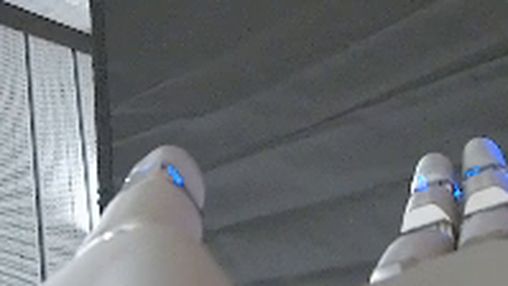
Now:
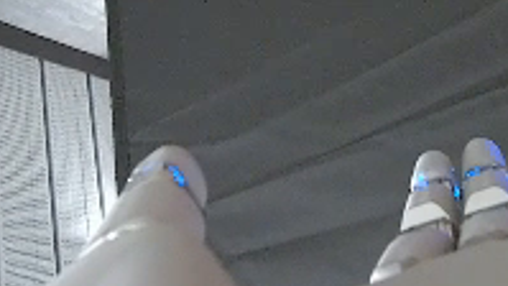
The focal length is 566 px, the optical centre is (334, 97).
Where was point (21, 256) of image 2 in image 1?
[3, 231]
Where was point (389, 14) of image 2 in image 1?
out of view
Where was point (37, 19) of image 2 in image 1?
out of view
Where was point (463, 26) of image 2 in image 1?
[447, 2]
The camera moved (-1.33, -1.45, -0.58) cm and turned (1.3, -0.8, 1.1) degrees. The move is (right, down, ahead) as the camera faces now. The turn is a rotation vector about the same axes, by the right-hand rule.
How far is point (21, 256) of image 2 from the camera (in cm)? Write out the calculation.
Same point in image 1: (3, 231)
Lens distortion: small, but non-square pixels can throw off triangulation
Estimated depth ≈ 156.8 cm
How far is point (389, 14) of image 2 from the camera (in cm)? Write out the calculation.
Same point in image 1: out of view, so can't triangulate
Estimated depth ≈ 79.6 cm
